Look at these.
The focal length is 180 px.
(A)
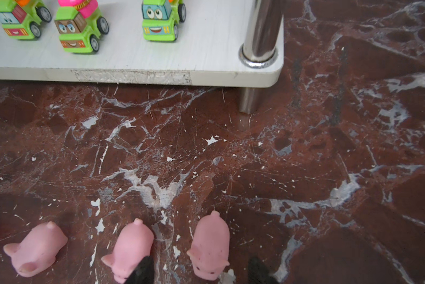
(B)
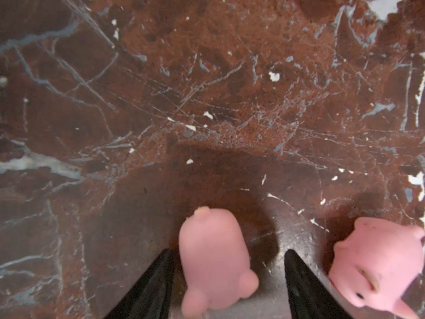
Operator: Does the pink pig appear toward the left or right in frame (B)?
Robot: right
